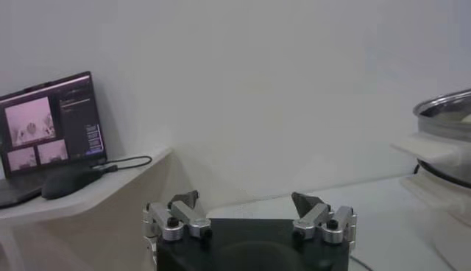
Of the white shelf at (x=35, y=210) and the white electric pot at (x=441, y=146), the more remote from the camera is the white shelf.
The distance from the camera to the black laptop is 71.6 cm.
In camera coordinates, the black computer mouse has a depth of 42.2 cm.
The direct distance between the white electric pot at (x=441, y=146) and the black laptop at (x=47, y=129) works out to 90.8 cm.
